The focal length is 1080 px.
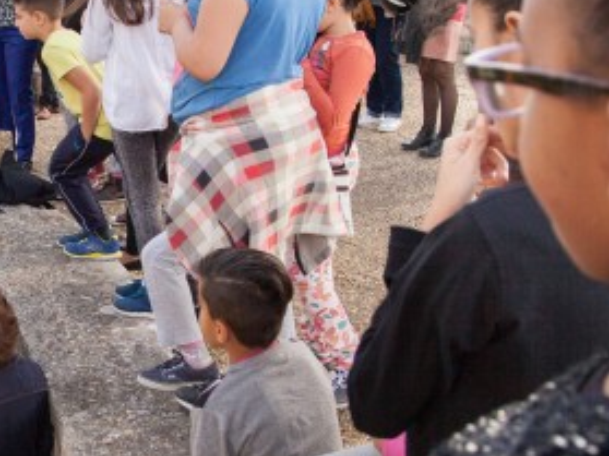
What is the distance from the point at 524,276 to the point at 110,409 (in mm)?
2435

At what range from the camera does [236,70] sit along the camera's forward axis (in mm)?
3513

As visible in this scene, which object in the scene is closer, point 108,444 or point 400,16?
point 108,444

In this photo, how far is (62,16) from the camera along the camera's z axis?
19.0ft

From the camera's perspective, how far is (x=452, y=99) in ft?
25.5

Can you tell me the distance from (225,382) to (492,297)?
44.6 inches

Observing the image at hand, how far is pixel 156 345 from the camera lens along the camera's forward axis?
175 inches

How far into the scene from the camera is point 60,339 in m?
4.46

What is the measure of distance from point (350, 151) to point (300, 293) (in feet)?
3.44

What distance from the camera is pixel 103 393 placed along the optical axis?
13.1 ft

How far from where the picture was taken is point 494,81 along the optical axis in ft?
3.00

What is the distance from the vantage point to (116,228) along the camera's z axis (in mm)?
6160

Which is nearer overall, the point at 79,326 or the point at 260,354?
the point at 260,354

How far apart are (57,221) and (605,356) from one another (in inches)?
210

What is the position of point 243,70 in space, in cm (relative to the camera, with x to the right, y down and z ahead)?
(-20, -51, 351)

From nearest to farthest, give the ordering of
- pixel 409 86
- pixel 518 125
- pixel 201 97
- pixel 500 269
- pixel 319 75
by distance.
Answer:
pixel 518 125 < pixel 500 269 < pixel 201 97 < pixel 319 75 < pixel 409 86

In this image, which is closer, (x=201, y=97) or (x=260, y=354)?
(x=260, y=354)

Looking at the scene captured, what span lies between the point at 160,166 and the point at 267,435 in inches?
97.3

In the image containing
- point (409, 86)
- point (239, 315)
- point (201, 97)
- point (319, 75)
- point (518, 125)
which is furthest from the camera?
point (409, 86)

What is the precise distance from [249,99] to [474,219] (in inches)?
73.5

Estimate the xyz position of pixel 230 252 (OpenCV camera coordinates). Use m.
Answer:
(-0.20, 0.06, 2.93)

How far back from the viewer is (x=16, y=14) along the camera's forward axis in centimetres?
642

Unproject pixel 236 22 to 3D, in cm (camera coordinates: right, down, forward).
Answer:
(-21, -64, 338)
